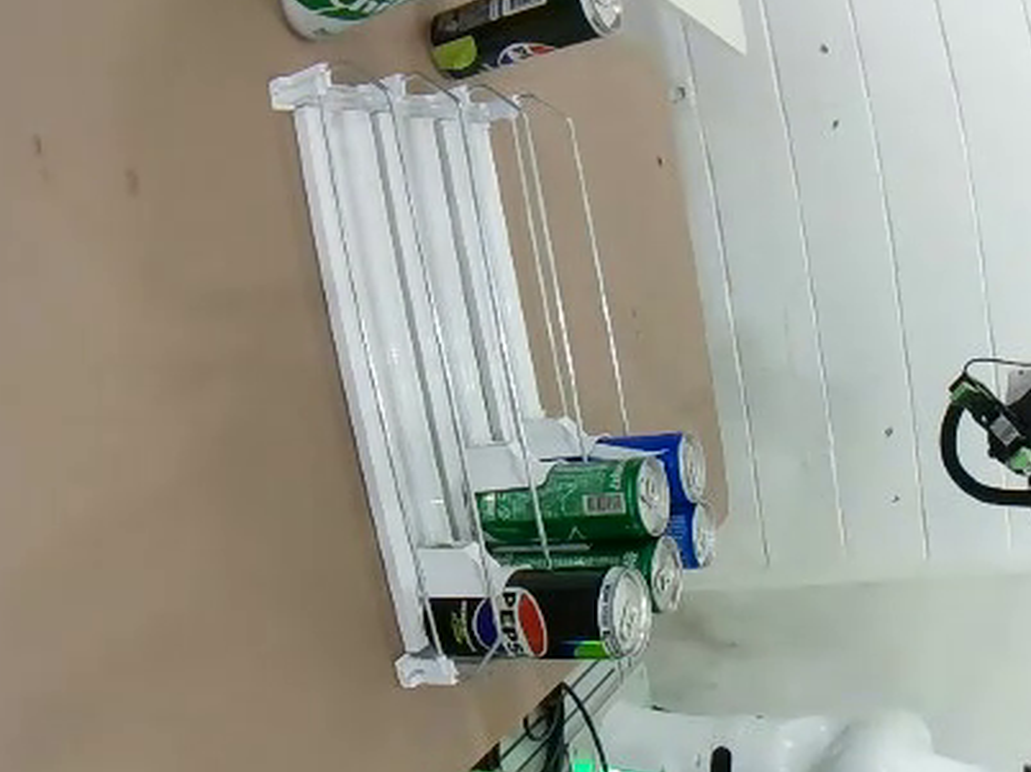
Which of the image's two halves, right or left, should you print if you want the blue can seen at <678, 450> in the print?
right
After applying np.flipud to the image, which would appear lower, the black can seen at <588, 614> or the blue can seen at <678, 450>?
the blue can
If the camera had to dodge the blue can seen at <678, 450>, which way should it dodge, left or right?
left
